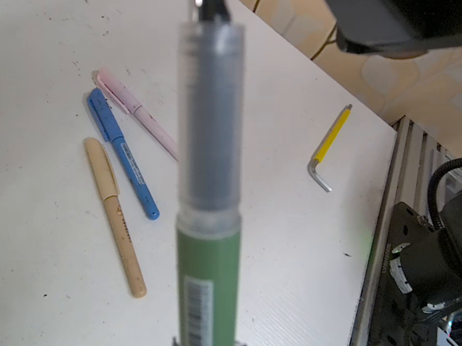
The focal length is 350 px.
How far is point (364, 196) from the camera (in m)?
0.45
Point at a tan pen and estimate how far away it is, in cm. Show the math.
Location: (95, 150)
Edge pixels: (92, 138), (141, 297)
Apparent size = sqrt((141 - 92)^2 + (297 - 138)^2) = 166 px
Real size ≈ 13.8 cm
Depth = focal length * real size / apparent size = 350 * 13.8 / 166 = 29.1 cm
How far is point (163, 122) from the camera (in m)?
0.37
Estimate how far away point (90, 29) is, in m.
0.40
